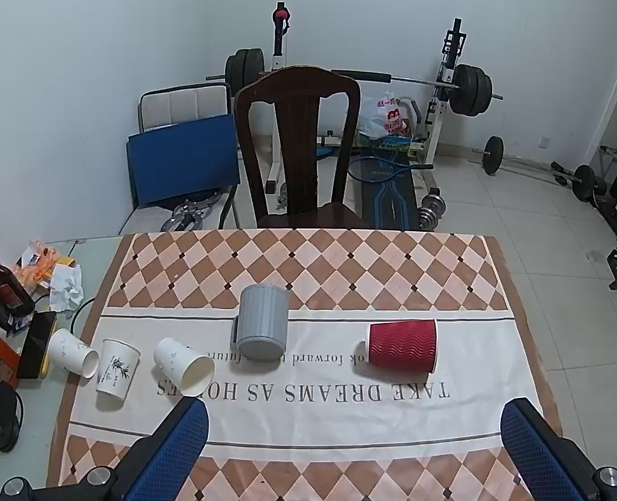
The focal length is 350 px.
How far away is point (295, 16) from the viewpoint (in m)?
1.866

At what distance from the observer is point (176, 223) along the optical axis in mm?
1271

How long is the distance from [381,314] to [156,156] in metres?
1.121

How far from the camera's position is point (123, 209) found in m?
1.286

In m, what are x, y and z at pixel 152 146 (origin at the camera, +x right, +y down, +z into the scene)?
(-0.626, -0.428, 1.274)

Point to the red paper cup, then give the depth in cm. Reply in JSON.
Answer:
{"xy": [403, 345], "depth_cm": 49.7}

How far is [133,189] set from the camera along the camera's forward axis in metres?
1.362

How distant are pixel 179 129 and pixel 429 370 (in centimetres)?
124.6

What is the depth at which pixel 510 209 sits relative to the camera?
2040 mm

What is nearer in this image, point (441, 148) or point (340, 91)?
point (340, 91)

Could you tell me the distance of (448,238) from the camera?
0.761m

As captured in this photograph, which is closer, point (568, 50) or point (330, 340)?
point (330, 340)

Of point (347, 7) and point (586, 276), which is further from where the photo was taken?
point (347, 7)

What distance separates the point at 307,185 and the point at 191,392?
2.968ft

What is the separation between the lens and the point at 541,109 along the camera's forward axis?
6.890 feet

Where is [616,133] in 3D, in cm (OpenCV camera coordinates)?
(246.2, -111.2, 196.9)

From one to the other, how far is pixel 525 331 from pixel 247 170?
0.984 metres

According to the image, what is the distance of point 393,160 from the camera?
2.016 metres
